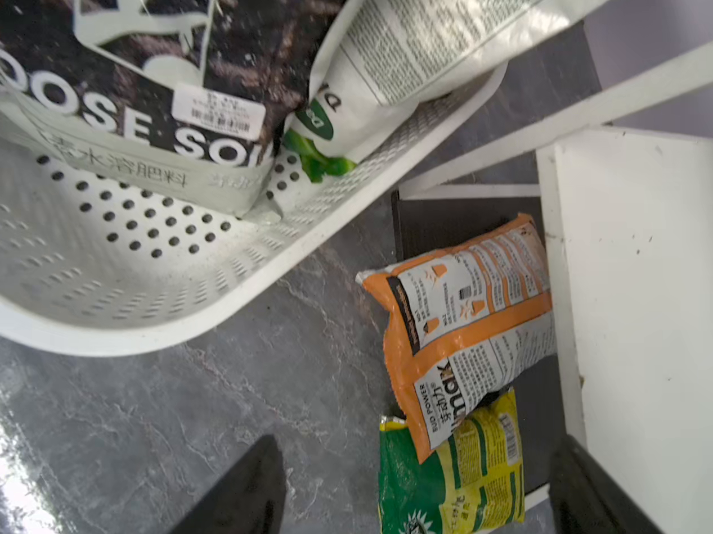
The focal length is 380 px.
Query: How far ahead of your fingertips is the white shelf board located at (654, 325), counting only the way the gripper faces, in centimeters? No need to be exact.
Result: 11 cm.
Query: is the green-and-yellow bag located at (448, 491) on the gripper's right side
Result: Yep.
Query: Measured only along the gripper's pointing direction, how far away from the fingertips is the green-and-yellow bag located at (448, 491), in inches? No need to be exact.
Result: 4 in.
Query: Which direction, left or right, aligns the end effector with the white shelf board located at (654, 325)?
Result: Right.
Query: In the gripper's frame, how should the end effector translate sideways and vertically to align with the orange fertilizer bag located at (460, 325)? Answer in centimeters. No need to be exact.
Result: Right by 3 cm, down by 9 cm.
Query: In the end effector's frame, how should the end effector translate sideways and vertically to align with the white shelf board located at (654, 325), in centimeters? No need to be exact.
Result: Right by 13 cm, down by 4 cm.
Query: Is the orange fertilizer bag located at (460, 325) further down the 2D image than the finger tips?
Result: Nope.
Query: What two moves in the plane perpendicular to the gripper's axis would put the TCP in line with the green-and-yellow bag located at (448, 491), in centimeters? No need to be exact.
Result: Right by 2 cm, down by 19 cm.
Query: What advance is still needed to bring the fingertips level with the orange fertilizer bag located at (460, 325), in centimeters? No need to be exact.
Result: 17 cm.
